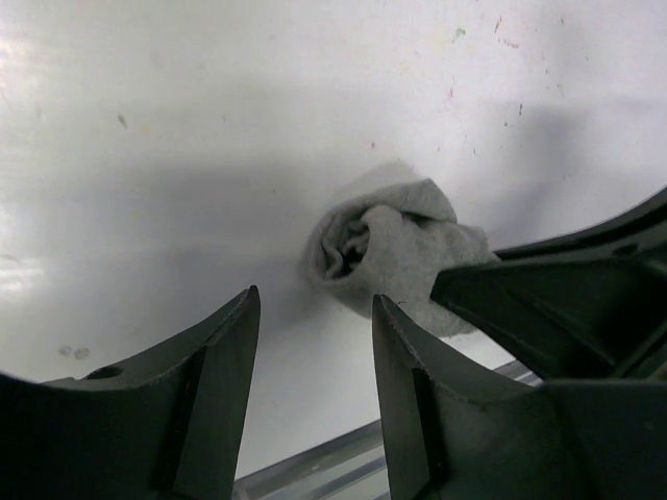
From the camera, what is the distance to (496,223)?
0.259 m

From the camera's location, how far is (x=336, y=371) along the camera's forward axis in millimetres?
214

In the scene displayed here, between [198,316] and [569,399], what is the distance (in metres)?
0.154

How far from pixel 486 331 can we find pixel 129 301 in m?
0.149

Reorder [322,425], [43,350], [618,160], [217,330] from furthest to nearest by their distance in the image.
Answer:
[618,160], [322,425], [43,350], [217,330]

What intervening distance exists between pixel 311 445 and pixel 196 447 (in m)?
0.149

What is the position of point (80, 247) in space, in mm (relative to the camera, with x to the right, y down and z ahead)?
(-86, -2, 138)

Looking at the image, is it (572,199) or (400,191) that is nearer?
(400,191)

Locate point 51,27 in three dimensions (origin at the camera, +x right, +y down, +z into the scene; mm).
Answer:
(-85, -68, 122)

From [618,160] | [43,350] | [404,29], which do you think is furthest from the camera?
[618,160]

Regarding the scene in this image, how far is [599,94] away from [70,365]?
1.176 feet

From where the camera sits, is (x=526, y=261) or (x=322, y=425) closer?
(x=526, y=261)

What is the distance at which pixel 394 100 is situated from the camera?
196 millimetres

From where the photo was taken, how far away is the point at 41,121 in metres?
0.125

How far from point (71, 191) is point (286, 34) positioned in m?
0.098

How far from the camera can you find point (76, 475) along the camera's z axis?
5.0 cm

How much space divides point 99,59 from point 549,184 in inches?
10.78

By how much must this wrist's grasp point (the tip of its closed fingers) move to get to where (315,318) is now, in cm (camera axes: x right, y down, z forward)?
(-0.2, 1.4, 5.0)

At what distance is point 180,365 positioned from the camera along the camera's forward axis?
0.080 meters

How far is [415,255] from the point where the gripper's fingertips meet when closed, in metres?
0.051

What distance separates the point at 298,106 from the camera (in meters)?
0.170

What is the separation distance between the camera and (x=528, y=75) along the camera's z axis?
245 mm

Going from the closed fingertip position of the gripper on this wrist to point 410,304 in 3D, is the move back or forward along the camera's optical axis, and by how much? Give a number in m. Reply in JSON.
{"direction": "forward", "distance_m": 0.028}

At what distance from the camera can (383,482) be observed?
25.2cm

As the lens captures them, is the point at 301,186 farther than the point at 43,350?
Yes

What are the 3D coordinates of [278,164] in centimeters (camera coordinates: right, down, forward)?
(-2.2, -3.7, 17.1)

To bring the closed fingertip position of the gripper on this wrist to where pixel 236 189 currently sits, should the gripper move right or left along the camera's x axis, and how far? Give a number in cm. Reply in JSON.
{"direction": "left", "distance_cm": 3.3}
